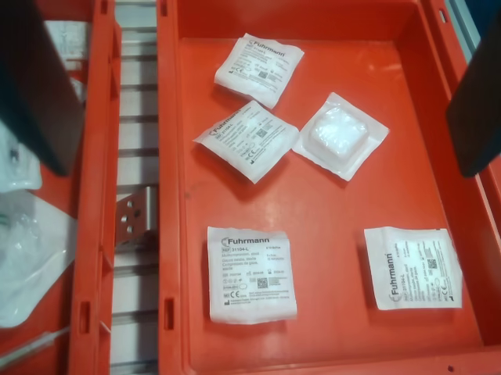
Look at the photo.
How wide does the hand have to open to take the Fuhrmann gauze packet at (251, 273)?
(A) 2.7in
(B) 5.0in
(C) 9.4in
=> A
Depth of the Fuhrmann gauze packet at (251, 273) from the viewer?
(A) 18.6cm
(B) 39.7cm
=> B
